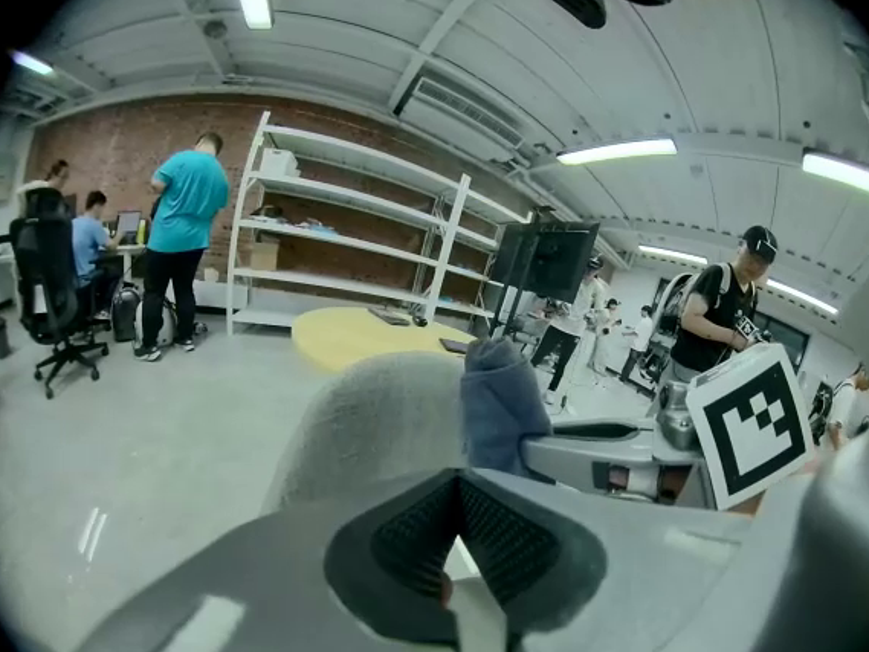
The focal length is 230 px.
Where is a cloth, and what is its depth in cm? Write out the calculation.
Pixel: (498, 405)
Edge pixels: (461, 409), (545, 409)
Apparent span = 545 − 461 = 84 px
Physical span ≈ 6.7 cm
Depth = focal length × physical span ÷ apparent span = 230 × 6.7 ÷ 84 = 18.3 cm
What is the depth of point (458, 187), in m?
2.020
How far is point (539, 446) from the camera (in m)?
0.162
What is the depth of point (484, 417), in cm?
17.1
